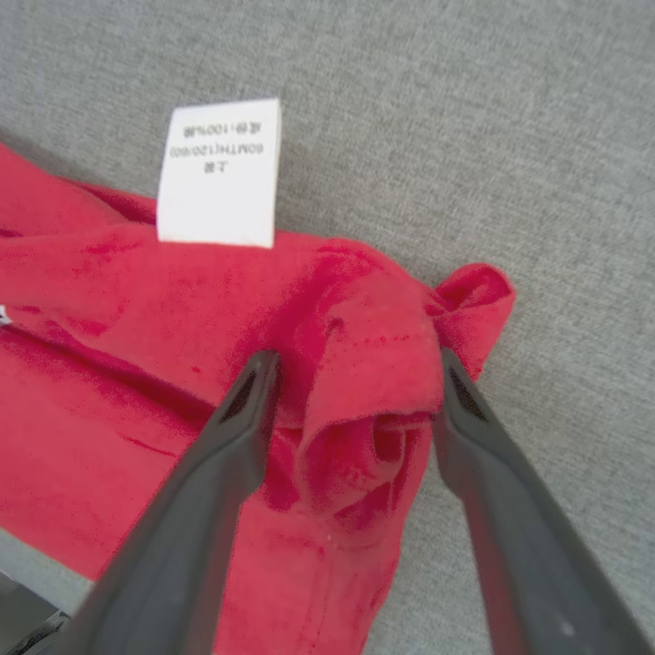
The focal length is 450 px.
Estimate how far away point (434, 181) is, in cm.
12.1
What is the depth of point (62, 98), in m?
0.143
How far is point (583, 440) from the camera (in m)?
0.119
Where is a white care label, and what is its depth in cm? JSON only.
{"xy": [219, 174], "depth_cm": 9.9}
